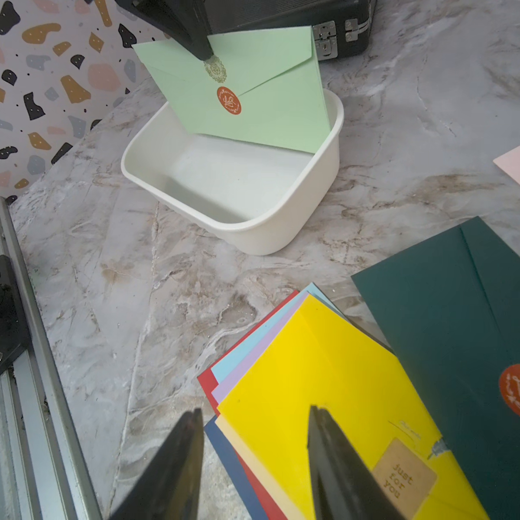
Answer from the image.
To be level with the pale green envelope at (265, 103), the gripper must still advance 23.4 centimeters.
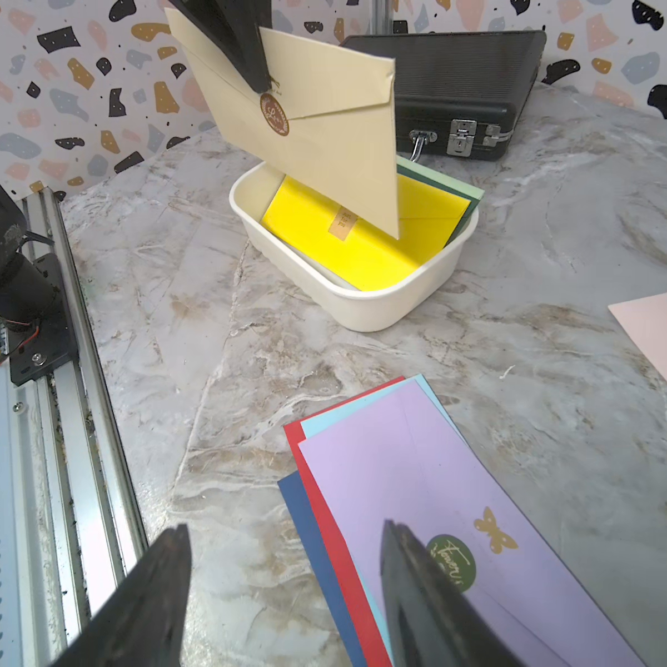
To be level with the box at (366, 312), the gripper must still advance 22.7 centimeters.
